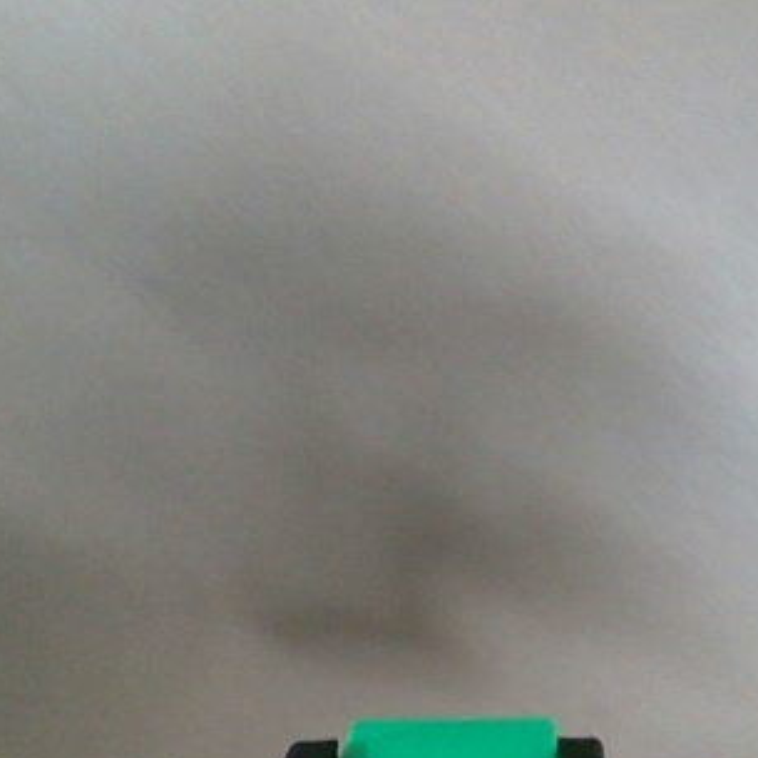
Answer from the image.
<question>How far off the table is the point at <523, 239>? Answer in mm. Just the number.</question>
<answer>0</answer>
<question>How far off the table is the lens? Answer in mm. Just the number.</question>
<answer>247</answer>
